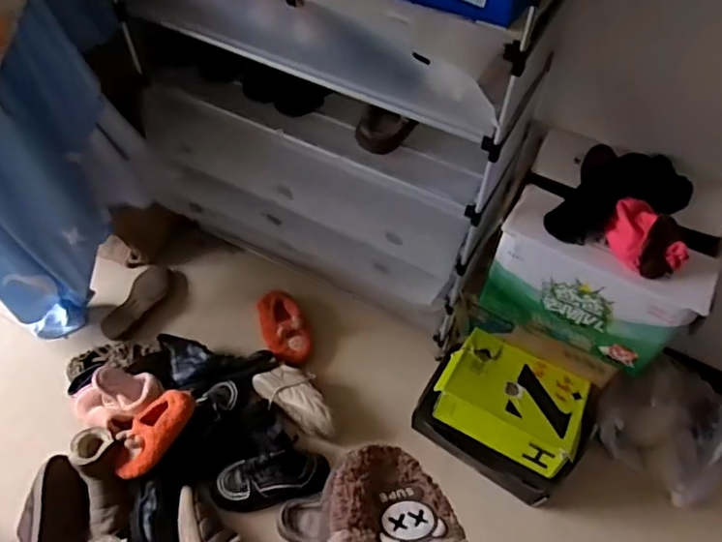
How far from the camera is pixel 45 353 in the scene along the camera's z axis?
167.9 cm

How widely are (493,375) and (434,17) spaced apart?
78.4 centimetres

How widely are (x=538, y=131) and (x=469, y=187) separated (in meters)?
0.217

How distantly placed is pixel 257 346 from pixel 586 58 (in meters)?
1.205

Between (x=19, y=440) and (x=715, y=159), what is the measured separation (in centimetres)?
193.1

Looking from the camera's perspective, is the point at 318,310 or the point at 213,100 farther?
the point at 318,310

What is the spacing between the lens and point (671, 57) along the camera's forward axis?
4.620 ft

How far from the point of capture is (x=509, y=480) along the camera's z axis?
1.347 meters

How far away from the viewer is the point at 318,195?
4.043 ft

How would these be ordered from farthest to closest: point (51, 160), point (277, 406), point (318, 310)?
point (318, 310)
point (277, 406)
point (51, 160)

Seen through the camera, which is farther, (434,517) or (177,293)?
(177,293)

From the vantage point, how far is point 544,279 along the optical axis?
111.8 centimetres

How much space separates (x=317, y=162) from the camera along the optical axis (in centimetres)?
121.1

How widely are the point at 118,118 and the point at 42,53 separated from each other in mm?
215

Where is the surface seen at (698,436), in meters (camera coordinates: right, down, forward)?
(0.807, 0.395, 1.388)

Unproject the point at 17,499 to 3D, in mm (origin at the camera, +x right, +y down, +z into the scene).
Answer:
(-873, 582, 1475)

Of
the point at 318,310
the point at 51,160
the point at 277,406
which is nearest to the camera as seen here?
the point at 51,160

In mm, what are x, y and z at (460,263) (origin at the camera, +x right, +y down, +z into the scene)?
(213, -16, 1242)

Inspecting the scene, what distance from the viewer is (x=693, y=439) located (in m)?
1.383

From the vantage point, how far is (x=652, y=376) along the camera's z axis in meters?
1.435

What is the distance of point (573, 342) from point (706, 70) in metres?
0.728

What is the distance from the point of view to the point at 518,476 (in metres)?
1.309
